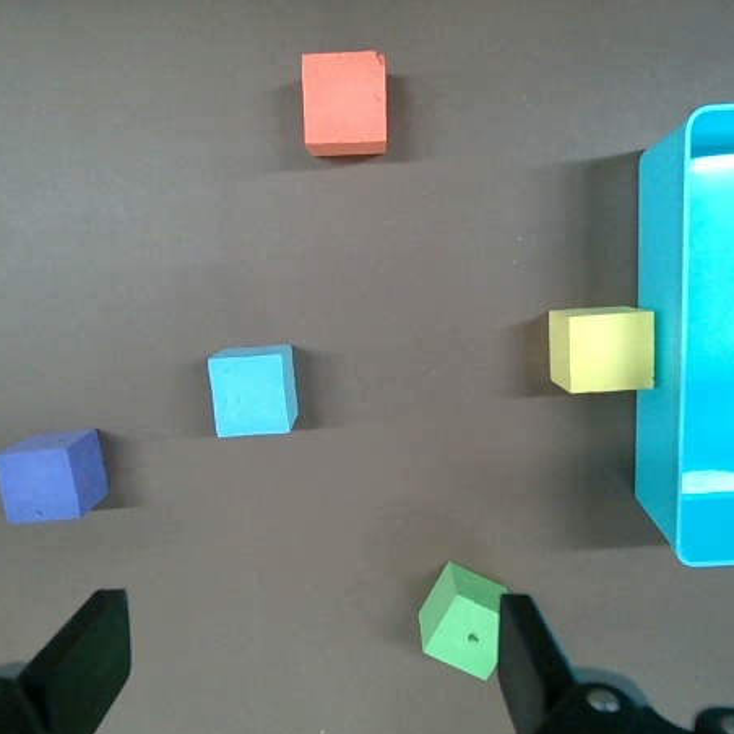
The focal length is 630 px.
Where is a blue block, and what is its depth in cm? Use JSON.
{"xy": [52, 478], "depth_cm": 50.5}
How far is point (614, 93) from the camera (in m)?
0.497
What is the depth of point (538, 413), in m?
0.546
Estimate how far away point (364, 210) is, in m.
0.518
